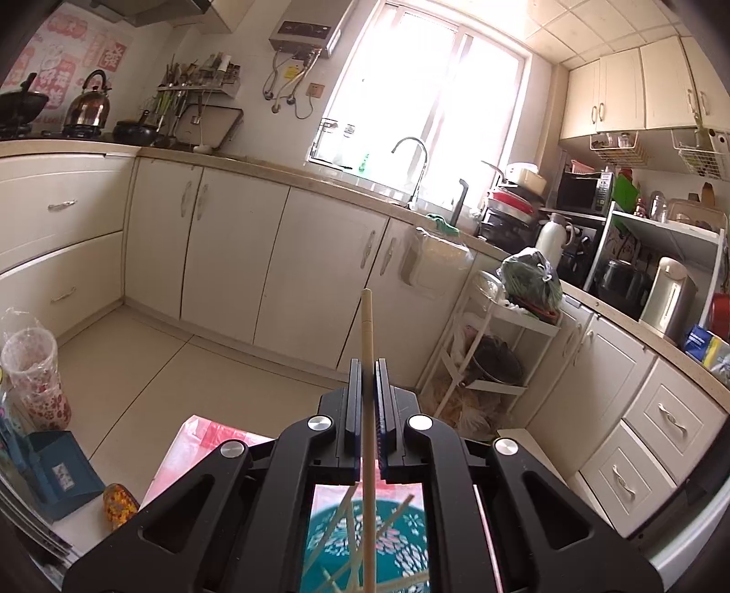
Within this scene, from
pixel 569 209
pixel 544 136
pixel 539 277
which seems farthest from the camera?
pixel 544 136

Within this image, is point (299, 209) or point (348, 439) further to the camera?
point (299, 209)

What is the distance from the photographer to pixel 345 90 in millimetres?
1307

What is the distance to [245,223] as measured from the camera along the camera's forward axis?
3.102ft

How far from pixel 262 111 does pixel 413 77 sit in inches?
36.00

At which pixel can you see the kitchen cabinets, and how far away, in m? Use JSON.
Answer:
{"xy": [237, 256], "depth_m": 0.985}

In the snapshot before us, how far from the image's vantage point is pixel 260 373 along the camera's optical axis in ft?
3.540

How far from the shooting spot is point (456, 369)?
0.935m

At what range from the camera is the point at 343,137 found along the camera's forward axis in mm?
1390

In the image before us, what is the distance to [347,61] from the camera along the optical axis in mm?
1185

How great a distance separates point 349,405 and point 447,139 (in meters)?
1.726

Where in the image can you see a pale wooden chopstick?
(367, 347)

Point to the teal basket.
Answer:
[402, 543]

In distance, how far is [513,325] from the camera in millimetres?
1085

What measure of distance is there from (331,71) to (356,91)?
7.71 inches

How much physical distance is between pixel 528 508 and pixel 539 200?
1.603m

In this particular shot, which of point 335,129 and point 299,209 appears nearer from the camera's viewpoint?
point 299,209

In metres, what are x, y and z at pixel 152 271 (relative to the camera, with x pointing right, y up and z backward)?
(-0.931, 0.108, -0.982)

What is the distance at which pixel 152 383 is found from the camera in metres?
0.774

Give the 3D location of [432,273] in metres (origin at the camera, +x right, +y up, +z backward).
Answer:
(0.231, 0.077, -0.914)
